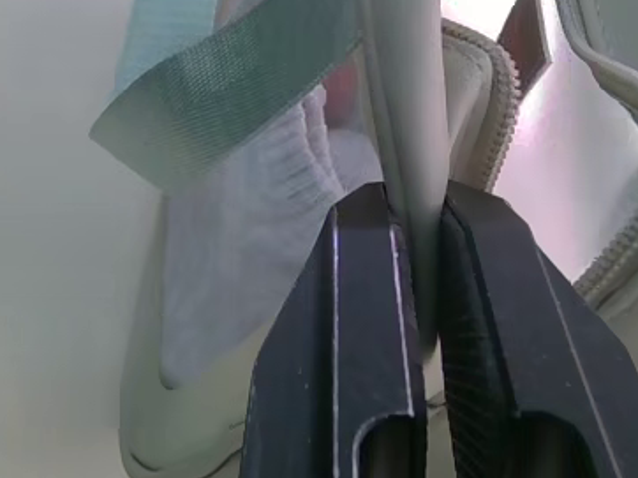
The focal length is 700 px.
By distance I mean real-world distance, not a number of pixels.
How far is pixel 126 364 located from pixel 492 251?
14.4cm

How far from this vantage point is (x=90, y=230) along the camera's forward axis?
0.209 metres

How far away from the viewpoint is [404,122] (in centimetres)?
8.4

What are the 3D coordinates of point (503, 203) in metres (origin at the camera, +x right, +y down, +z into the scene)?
(0.021, -0.004, 0.081)

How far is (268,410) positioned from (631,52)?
3.54 inches

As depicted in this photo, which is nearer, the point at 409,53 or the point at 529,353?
the point at 529,353

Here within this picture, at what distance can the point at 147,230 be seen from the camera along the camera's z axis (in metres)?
0.215

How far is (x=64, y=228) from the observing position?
20.6 cm

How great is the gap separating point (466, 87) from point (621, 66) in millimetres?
32

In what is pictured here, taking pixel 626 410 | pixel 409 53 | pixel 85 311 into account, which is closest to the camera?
pixel 626 410

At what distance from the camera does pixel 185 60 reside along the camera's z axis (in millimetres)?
117

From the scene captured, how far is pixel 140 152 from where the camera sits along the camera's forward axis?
13.5 cm

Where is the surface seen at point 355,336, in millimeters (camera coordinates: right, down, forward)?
(3, 9, 64)

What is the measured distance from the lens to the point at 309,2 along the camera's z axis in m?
0.097

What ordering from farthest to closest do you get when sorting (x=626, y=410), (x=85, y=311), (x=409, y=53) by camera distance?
(x=85, y=311) → (x=409, y=53) → (x=626, y=410)

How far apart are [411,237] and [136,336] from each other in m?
0.133

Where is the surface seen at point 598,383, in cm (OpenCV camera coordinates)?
(2.4, 1.3, 6.1)

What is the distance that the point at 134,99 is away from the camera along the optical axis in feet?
0.414

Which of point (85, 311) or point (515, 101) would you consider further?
point (85, 311)

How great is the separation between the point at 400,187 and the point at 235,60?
0.042 meters

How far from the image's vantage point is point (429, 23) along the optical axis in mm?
86

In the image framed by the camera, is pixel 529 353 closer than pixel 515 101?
Yes
